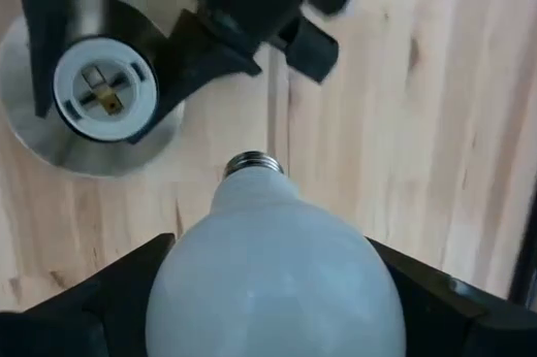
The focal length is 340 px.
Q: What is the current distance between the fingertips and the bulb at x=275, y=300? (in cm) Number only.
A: 4.5
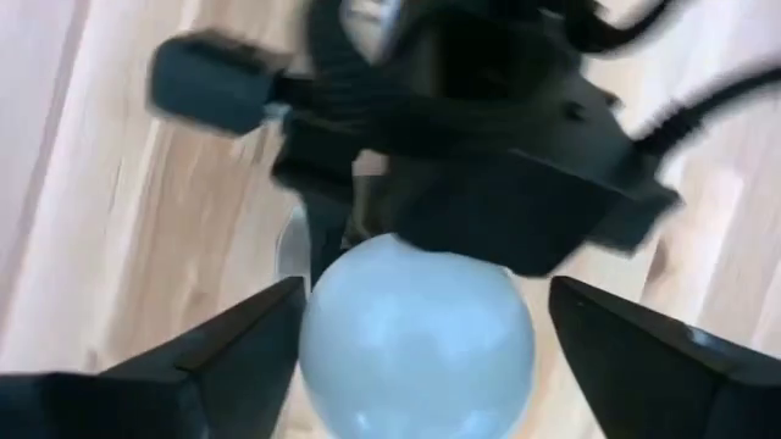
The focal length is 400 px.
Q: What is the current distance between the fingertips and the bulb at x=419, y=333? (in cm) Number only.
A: 2.5
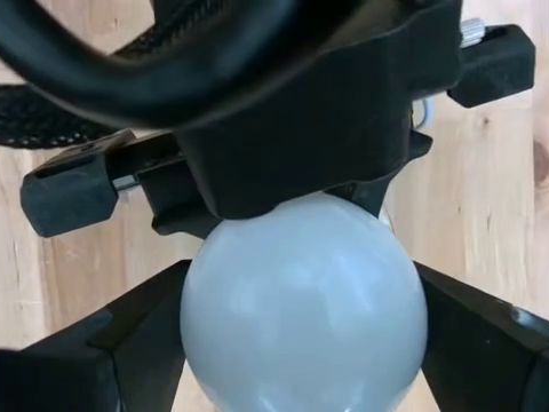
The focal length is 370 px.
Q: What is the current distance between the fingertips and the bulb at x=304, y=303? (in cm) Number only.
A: 3.3
